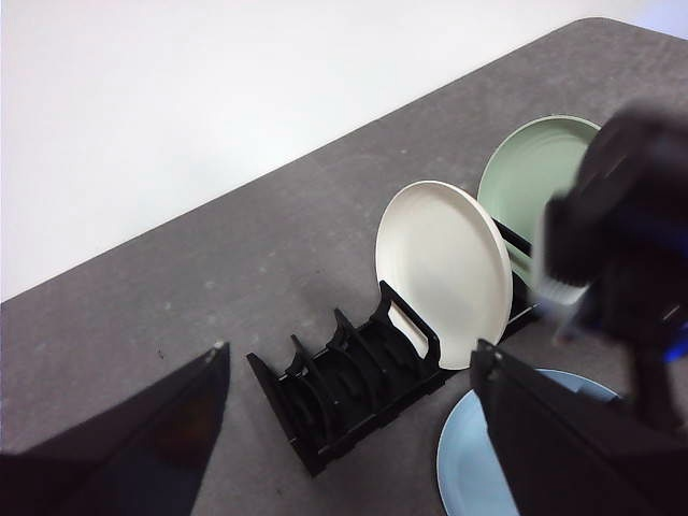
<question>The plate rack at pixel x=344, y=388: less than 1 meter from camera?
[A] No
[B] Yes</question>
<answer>B</answer>
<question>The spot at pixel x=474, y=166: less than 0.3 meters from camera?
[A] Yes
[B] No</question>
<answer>B</answer>
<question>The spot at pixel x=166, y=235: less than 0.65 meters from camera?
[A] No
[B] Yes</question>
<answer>A</answer>
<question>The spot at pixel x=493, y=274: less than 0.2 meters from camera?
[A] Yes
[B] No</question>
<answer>B</answer>
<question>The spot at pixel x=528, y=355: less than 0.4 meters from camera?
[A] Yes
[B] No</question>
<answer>B</answer>
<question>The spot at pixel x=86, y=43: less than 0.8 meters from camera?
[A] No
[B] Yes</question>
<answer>B</answer>
